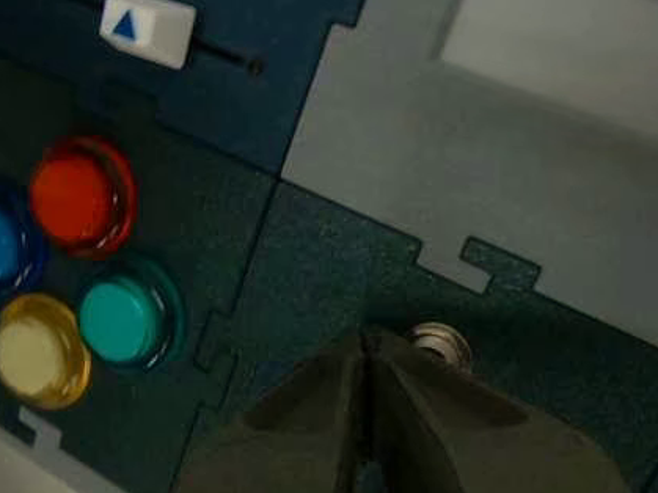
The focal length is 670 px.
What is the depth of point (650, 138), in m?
0.13
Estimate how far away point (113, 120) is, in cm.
17.1
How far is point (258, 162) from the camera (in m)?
0.16
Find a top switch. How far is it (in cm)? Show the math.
Pixel: (143, 22)
Edge pixels: (102, 13), (191, 39)
Apparent span = √((191 - 102)² + (39 - 13)²) = 93 px
Real span ≈ 2.0 cm
Distance = focal length · real span / apparent span = 670 · 2.0 / 93 = 14.4 cm
